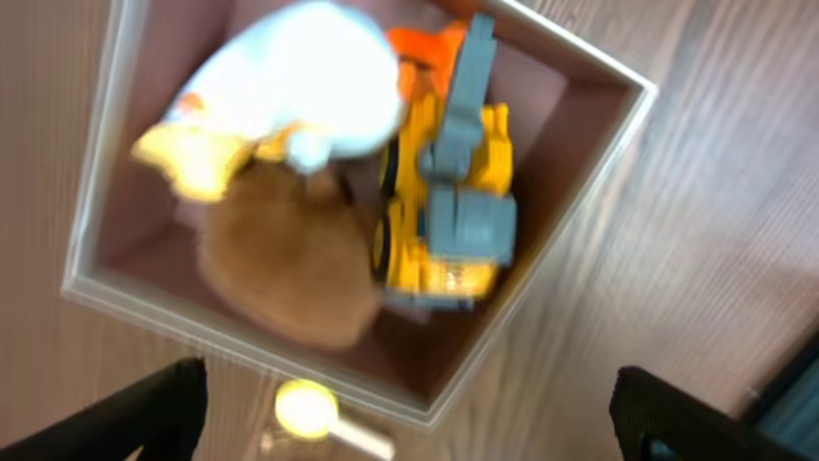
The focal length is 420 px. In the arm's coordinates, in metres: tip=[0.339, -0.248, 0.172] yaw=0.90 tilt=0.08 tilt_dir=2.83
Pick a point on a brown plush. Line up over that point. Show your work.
Brown plush: at (286, 236)
Spot straight below the gripper: (416, 230)
Gap right in the picture ≈ -0.066 m
Gap up in the picture ≈ -0.013 m
Picture right, in the arm's axes = (cos(yaw), sin(yaw)) = (cos(0.90), sin(0.90)) = (0.622, 0.783)
Picture up, in the arm's axes = (-sin(yaw), cos(yaw)) = (-0.783, 0.622)
Move = gap right × picture right + gap up × picture up = -0.066 × (0.622, 0.783) + (-0.013) × (-0.783, 0.622) = (-0.031, -0.060) m
Goal = tip + move = (0.339, -0.248) + (-0.031, -0.060) = (0.308, -0.308) m
Distance to move = √((-0.031)² + (-0.060)²) = 0.068 m
Lined up before the move (within 0.02 m)? 0.068 ≥ 0.02, so no
